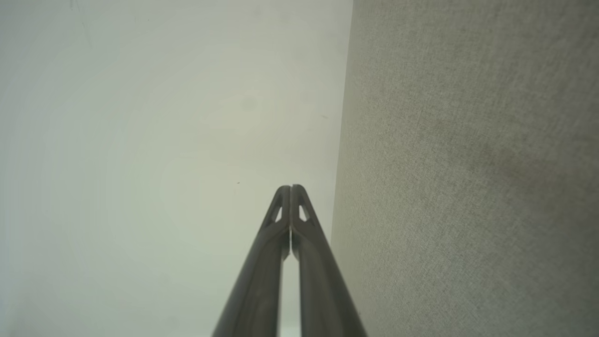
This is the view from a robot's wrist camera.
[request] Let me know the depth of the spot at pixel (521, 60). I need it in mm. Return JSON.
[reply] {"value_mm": 112}
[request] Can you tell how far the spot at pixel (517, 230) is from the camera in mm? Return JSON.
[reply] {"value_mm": 119}
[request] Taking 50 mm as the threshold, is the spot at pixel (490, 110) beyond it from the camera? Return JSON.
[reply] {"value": true}
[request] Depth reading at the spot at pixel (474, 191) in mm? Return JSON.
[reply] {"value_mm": 143}
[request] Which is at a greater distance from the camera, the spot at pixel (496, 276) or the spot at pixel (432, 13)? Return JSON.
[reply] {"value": "spot at pixel (432, 13)"}
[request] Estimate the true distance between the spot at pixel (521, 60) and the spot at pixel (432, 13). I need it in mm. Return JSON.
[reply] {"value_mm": 89}
